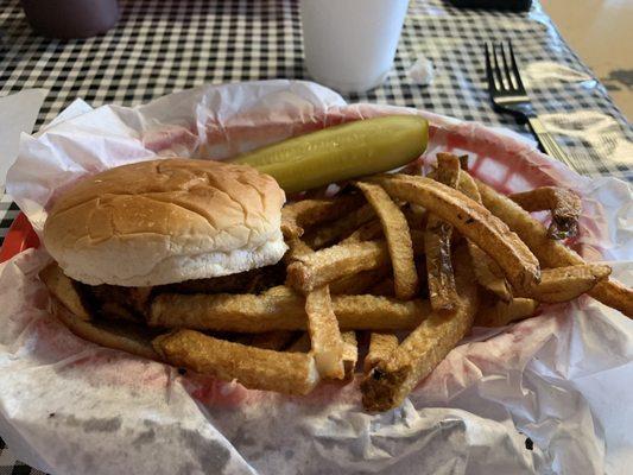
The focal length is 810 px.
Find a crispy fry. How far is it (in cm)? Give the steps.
Position in the image: (280, 311)
Endpoints: (150, 311), (428, 311)
Size in pixels = 428 − 150 = 278 px
Actual size ≈ 10.4 cm
Depth = focal length × actual size ÷ size in pixels = 810 × 10.4 ÷ 278 = 30.3 cm
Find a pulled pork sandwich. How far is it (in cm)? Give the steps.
Position in the image: (159, 244)
Endpoints: (45, 282), (283, 201)
Size in pixels = √((283 − 45)² + (282 − 201)²) = 251 px
Actual size ≈ 9.4 cm
Depth = focal length × actual size ÷ size in pixels = 810 × 9.4 ÷ 251 = 30.3 cm
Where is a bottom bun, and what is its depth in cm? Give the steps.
Position in the image: (95, 328)
Endpoints: (39, 277), (162, 360)
Size in pixels = √((162 − 39)² + (360 − 277)²) = 148 px
Actual size ≈ 5.6 cm
Depth = focal length × actual size ÷ size in pixels = 810 × 5.6 ÷ 148 = 30.6 cm
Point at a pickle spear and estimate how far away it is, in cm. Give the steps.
Position in the image: (341, 151)
Endpoints: (234, 160), (426, 134)
Size in pixels = √((426 − 234)² + (160 − 134)²) = 194 px
Actual size ≈ 8.8 cm
Depth = focal length × actual size ÷ size in pixels = 810 × 8.8 ÷ 194 = 36.7 cm
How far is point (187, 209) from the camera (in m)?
0.299
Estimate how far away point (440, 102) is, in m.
0.498
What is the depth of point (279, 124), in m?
0.401
